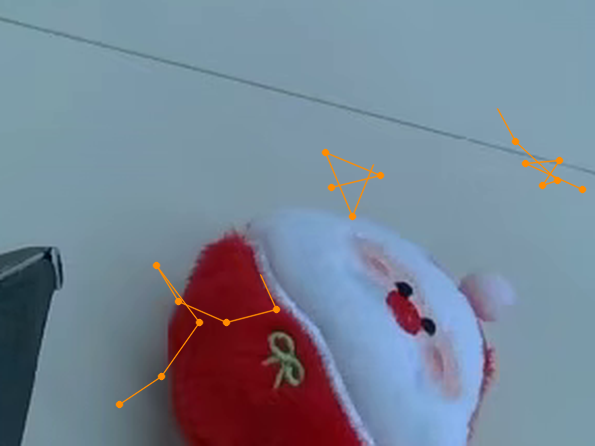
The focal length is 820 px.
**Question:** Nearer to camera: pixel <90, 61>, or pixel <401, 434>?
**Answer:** pixel <401, 434>

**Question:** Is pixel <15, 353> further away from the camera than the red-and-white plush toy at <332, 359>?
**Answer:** no

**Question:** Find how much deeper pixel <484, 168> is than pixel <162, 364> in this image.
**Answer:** 83 mm

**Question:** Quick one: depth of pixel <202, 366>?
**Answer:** 163 mm

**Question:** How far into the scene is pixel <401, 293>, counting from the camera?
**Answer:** 171 mm

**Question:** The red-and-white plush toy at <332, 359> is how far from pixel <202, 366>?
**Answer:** 26 mm

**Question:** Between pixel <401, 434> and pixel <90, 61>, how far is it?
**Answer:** 144 mm

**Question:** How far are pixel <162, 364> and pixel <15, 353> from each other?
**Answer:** 104 mm

